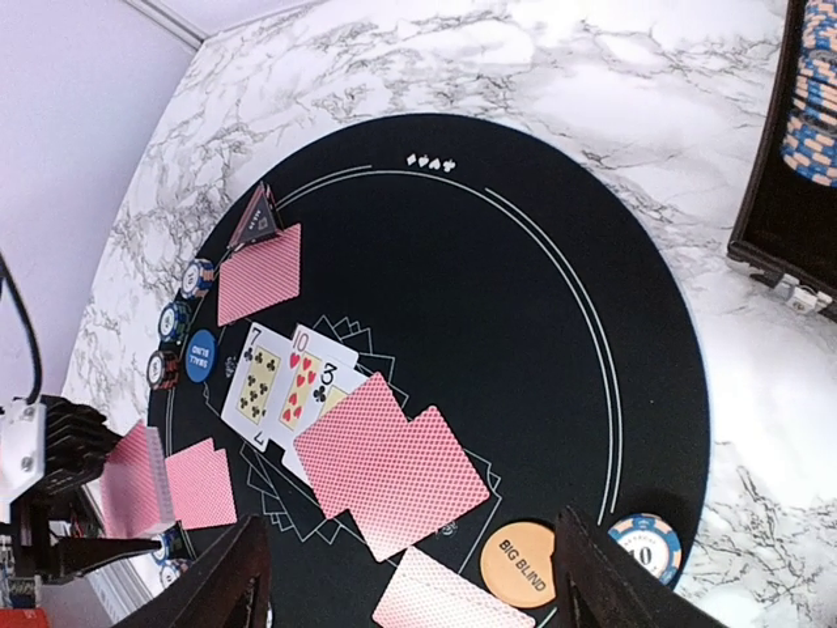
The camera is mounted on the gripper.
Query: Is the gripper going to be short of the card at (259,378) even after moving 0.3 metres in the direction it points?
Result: no
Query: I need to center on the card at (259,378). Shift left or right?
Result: left
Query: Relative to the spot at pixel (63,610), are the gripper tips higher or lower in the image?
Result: higher
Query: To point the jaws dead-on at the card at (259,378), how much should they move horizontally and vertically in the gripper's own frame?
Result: left by 0.116 metres, down by 0.109 metres
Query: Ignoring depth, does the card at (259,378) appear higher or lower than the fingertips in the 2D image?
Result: higher
